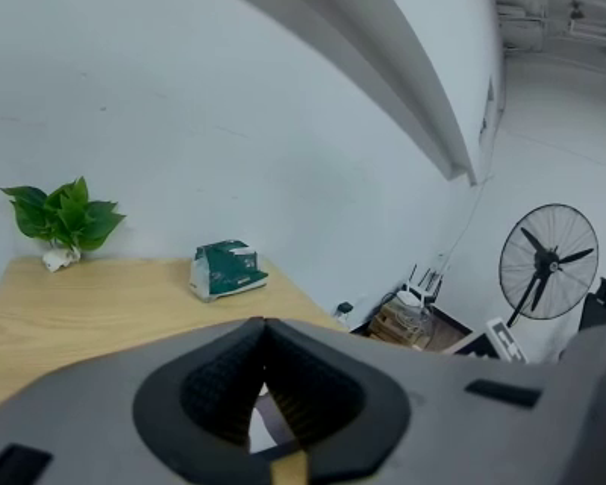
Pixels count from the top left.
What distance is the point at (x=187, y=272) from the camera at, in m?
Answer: ~0.472 metres
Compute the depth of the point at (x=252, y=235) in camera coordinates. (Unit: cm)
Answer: ~62.9 centimetres
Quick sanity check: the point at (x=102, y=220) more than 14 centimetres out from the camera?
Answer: Yes
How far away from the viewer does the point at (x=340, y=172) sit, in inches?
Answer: ~30.0 inches
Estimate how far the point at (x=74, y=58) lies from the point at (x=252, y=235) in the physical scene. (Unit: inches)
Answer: ~22.4 inches
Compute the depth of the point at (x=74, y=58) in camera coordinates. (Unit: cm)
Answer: ~18.2 centimetres
